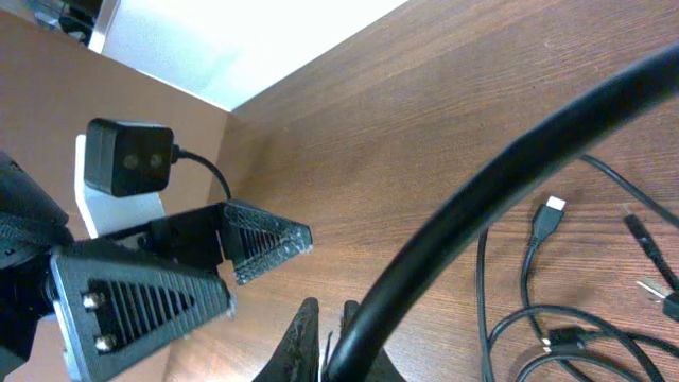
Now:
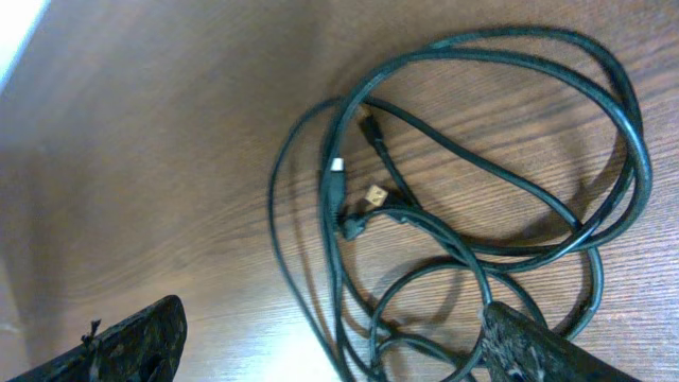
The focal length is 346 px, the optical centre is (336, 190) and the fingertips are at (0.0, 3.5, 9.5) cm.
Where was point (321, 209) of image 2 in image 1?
[531, 235]
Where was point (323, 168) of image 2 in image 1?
[544, 202]
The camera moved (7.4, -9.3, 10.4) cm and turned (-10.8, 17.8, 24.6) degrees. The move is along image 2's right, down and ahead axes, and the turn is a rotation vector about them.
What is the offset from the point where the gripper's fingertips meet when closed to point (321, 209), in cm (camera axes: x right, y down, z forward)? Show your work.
In image 1: (531, 235)
Lens distortion: small
With the camera's turn undone = (531, 235) rotated by (10.8, -17.8, -24.6) degrees = (399, 114)
Disparity in y = 114 − 209 = -95 px
Pixels from centre = 114 − 190 = -76 px
Depth = (focal length × move down − pixels from centre × move ahead) / disparity = (346 × (-9.3) − (-76) × 10.4) / (-95) = (-3217.8 − (-790.4)) / (-95) = -2427.4 / (-95) = 25.6 cm
Right of the camera = (x − centre x) × depth / focal length = (321 − 336) × 25.6 / 346 = -1.1 cm
Down from the camera = (y − centre y) × depth / focal length = (209 − 190) × 25.6 / 346 = 1.4 cm
Offset = (right, down, depth) − fingertips = (-1.1, 1.4, 25.6) − (0.0, 3.5, 9.5) = (-1.1, -2.1, 16.1) cm
Would closing now pinch that exact spot? no
